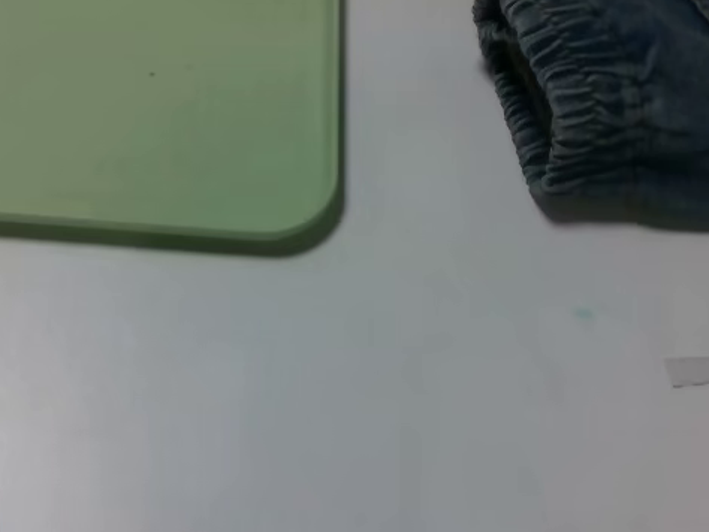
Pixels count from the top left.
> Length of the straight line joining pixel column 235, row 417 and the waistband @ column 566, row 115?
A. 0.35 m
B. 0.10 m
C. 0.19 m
C
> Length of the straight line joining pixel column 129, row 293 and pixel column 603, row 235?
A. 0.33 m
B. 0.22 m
B
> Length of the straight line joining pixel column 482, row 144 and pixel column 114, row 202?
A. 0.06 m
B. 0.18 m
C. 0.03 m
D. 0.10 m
B
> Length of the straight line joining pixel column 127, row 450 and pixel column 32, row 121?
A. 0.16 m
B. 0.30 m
A
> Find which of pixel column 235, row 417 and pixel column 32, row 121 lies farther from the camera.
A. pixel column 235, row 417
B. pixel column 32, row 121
B
